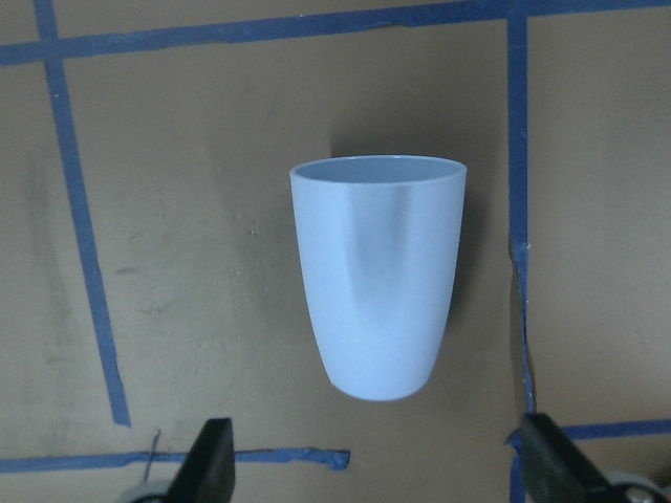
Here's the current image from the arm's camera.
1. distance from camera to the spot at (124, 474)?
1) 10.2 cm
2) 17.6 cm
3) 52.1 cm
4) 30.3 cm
4
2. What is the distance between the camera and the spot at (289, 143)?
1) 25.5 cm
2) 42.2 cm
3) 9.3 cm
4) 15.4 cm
1
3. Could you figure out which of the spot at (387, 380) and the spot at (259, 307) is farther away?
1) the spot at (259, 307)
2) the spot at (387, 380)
1
